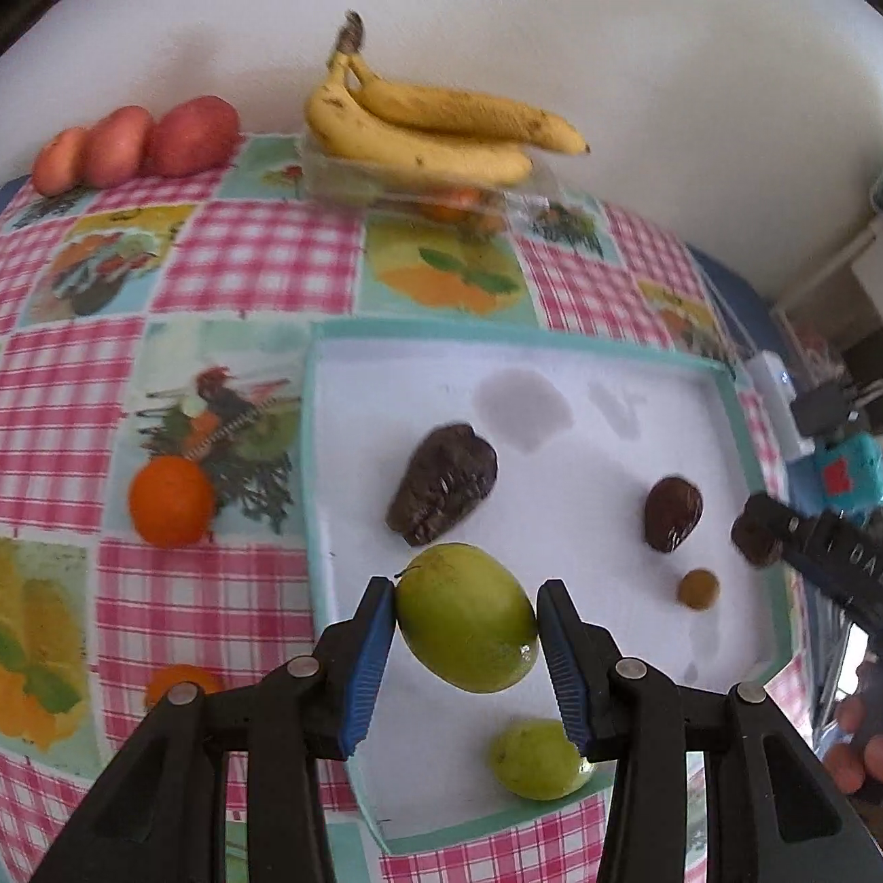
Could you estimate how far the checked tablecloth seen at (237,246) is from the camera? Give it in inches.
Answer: 7.9 inches.
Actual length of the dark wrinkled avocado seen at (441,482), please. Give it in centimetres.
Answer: 5.3 centimetres.
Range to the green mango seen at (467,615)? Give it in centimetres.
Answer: 10.0 centimetres.
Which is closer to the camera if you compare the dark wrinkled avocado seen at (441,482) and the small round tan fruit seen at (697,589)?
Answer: The dark wrinkled avocado.
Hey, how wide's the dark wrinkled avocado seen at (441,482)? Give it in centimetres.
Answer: 3.4 centimetres.
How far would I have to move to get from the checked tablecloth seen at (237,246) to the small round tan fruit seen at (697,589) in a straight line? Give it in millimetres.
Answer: 339 millimetres.
